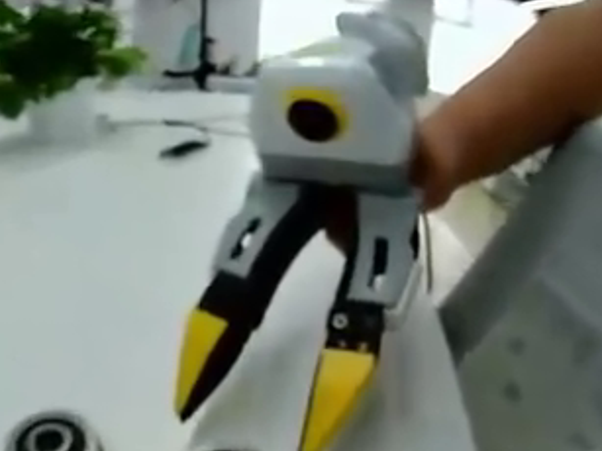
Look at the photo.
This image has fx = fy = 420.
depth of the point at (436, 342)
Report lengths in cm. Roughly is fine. 27 centimetres
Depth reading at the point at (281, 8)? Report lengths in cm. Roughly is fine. 441 centimetres
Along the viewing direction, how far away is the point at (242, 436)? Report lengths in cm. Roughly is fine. 18 centimetres
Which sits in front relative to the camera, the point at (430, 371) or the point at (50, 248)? the point at (430, 371)
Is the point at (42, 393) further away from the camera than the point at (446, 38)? no
